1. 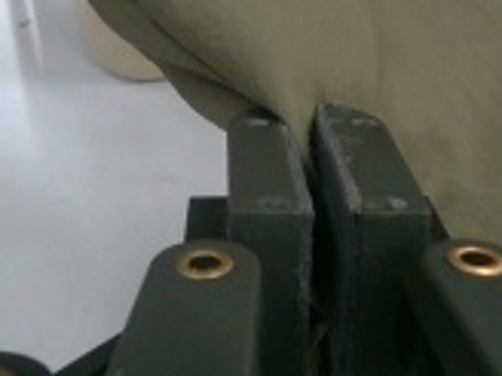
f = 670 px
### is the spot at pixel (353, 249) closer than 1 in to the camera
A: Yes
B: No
B

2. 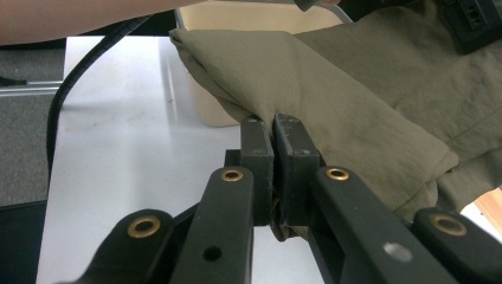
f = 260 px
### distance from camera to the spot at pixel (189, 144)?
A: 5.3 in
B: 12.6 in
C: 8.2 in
B

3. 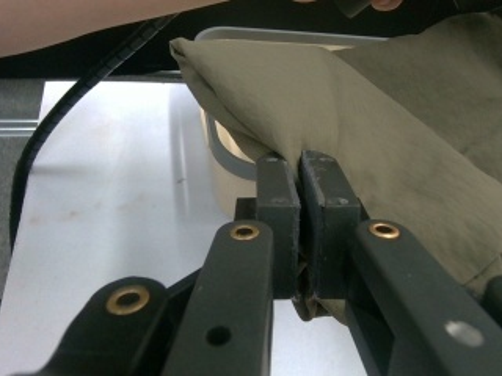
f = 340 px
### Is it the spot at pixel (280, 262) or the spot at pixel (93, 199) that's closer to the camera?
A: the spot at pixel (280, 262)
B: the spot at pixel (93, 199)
A

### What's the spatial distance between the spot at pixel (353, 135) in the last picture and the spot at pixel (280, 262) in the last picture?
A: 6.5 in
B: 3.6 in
B

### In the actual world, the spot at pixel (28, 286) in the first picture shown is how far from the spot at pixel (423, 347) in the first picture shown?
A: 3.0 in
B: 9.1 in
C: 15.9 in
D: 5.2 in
B

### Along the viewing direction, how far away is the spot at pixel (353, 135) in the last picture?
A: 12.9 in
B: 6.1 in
B

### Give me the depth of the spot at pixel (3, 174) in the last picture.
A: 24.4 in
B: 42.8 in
B

